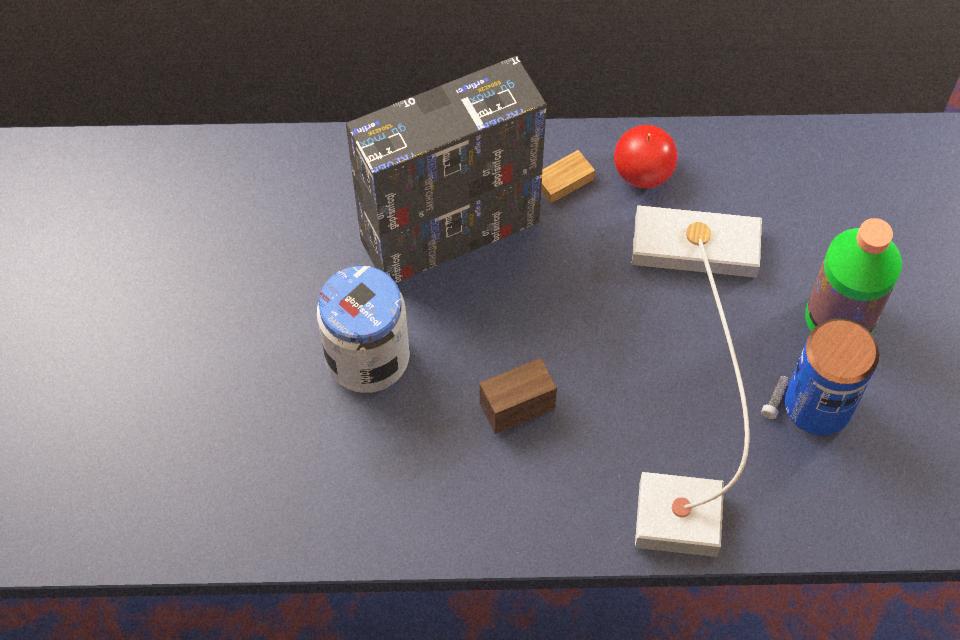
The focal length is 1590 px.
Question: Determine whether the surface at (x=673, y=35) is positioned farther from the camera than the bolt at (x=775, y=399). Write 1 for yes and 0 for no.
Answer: 1

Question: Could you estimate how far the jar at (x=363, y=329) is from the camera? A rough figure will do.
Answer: Around 1.5 metres.

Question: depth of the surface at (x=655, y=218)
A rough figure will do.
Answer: Around 1.6 metres.

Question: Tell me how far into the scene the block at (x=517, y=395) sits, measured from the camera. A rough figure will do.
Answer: Around 1.5 metres.

